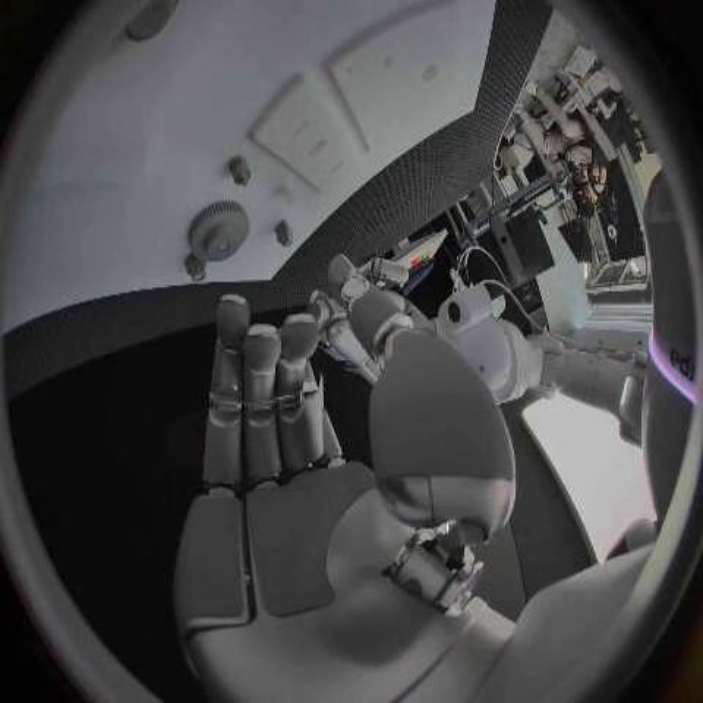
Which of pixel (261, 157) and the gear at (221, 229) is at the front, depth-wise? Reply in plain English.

It looks like pixel (261, 157) is nearer.

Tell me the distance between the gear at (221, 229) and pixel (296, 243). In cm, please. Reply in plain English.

Close to 15.0 cm.

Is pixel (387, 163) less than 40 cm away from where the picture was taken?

Yes.

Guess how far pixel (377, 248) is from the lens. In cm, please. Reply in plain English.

Close to 52.4 cm.

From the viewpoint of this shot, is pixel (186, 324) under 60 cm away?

Yes.

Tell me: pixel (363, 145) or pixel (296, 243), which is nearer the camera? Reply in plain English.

Pixel (363, 145) sits closer.

